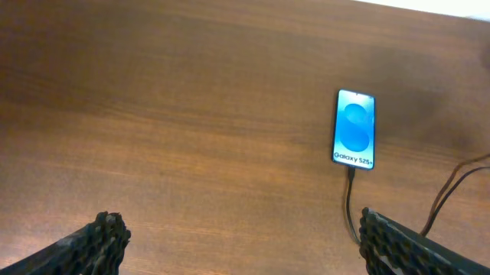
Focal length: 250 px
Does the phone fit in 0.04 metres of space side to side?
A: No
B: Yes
A
